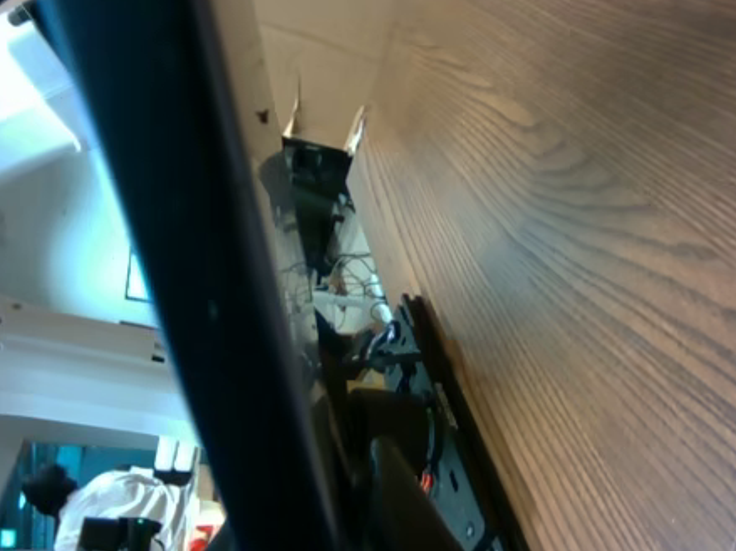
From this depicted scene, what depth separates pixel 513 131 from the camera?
42.8 centimetres

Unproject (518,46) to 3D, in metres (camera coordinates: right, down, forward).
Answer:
(0.123, -0.188, 0.443)

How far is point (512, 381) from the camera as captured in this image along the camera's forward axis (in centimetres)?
37.8

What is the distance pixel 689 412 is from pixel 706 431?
0.42 inches

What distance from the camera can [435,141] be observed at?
0.572 metres

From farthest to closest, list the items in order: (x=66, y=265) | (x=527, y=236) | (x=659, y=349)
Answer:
1. (x=66, y=265)
2. (x=527, y=236)
3. (x=659, y=349)

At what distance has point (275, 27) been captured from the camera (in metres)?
0.754

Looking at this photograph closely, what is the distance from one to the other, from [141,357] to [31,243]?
3838mm

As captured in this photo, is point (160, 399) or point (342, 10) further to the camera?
point (342, 10)

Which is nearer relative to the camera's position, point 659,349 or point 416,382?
point 659,349

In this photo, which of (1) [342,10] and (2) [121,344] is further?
(1) [342,10]

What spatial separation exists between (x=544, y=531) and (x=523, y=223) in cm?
20.1

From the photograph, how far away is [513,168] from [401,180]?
23.7 centimetres

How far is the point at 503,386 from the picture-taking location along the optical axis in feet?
1.274

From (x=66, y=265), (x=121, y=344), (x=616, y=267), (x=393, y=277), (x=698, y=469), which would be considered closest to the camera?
(x=698, y=469)

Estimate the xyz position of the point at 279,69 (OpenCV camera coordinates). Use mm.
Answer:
(-130, -302, 785)

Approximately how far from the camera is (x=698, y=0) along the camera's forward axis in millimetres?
280

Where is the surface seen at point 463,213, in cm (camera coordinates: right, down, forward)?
(8.5, -5.6, 48.8)

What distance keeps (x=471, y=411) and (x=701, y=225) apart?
8.70 inches

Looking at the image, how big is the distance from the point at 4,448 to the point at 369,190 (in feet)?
15.810

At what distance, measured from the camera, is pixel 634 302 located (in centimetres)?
29.0

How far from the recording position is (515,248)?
0.402m

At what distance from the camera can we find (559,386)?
0.334 m
